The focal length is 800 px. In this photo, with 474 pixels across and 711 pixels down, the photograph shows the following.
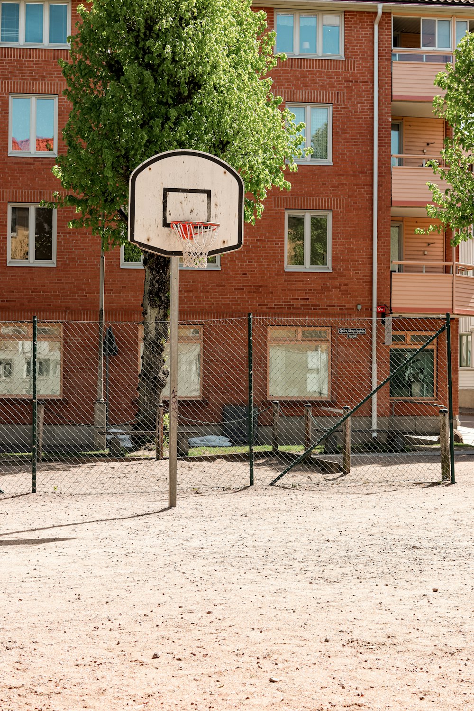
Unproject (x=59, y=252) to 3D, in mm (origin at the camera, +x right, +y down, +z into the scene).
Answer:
(-4829, -2797, 21797)

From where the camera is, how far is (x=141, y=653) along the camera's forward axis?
4660 mm

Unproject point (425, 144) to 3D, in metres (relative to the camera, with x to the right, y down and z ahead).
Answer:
(5.79, -6.47, 24.61)

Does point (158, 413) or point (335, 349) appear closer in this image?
point (158, 413)

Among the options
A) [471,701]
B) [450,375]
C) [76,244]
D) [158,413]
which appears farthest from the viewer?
[76,244]

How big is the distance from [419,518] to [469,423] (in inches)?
845

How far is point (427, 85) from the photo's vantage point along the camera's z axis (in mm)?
22984

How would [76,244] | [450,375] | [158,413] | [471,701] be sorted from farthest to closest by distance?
[76,244], [158,413], [450,375], [471,701]

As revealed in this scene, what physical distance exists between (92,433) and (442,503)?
12.4m

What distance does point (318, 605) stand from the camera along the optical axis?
5.73 m

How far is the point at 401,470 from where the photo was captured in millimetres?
14430

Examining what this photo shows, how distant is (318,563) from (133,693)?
10.7ft

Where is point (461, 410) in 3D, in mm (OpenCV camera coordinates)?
(10415, 2562, 37281)

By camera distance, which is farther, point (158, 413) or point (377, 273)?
point (377, 273)

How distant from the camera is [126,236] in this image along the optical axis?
706 inches

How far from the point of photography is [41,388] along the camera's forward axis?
2169 cm

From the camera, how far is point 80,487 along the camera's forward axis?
12195 mm

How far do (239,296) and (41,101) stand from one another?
762 cm

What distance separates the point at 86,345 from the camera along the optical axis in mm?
21578

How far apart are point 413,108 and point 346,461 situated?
14.3m

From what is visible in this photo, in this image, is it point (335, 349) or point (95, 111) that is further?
point (335, 349)

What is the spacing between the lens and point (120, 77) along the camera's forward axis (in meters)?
16.3

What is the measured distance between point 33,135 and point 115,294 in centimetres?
492
